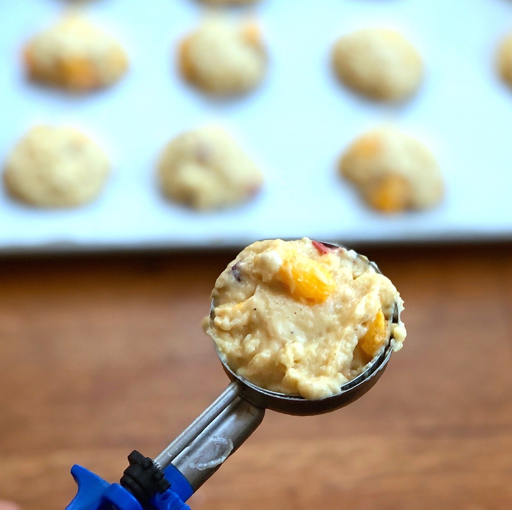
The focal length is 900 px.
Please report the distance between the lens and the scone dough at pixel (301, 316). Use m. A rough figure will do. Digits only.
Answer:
0.25
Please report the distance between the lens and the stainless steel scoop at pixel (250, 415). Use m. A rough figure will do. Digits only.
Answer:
0.23
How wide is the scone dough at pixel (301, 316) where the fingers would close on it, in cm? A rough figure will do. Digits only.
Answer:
6
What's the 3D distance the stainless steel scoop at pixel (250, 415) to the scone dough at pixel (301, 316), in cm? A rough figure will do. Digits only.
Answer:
3
